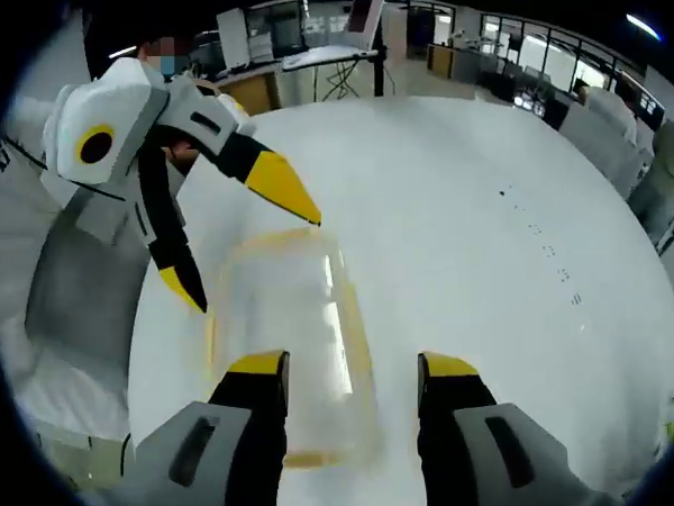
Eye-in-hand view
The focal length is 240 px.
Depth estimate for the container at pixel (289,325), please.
Approximately 22.8 cm.

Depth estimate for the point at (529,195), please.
Approximately 31.2 cm.

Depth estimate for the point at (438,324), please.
Approximately 21.2 cm.

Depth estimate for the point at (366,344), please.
Approximately 21.0 cm.

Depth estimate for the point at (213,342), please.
Approximately 22.1 cm.

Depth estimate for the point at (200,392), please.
Approximately 18.6 cm.

